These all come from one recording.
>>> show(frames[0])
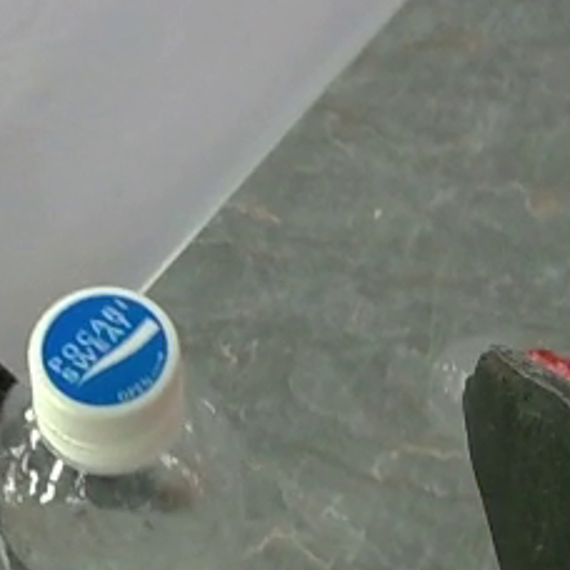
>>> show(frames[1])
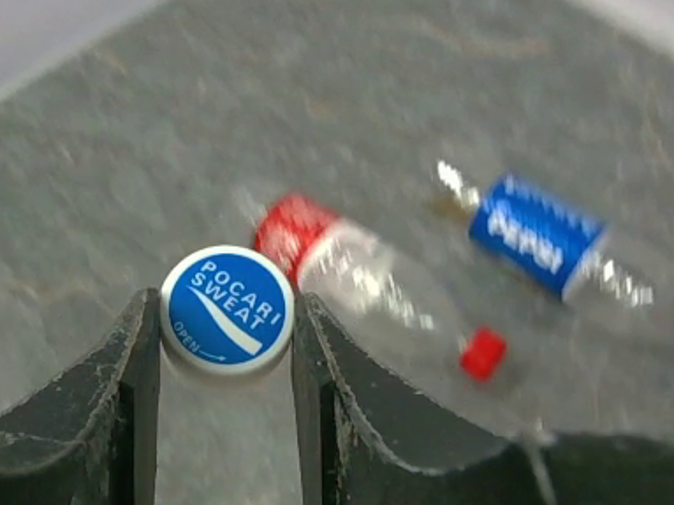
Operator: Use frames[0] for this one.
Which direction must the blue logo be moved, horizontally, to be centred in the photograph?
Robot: Right
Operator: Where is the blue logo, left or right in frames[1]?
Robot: Right
